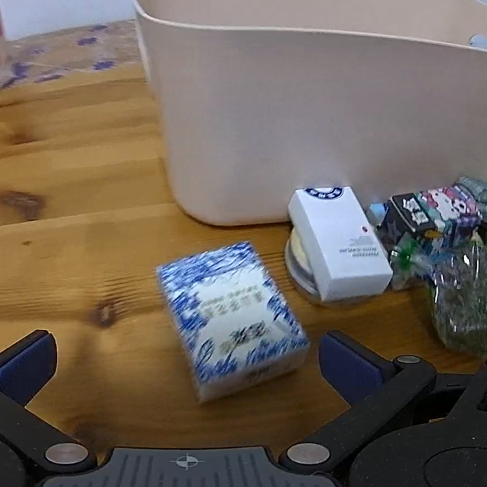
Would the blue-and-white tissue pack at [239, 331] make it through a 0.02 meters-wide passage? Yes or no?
No.
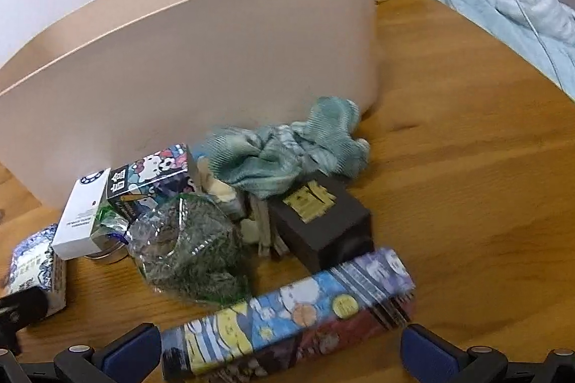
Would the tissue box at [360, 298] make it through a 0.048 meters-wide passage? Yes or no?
Yes.
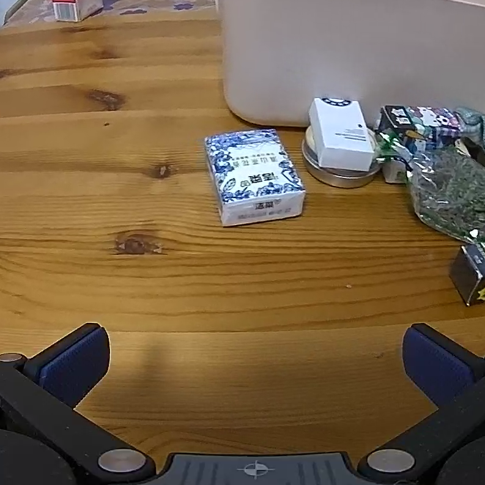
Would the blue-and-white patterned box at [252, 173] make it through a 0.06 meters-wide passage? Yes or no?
Yes.
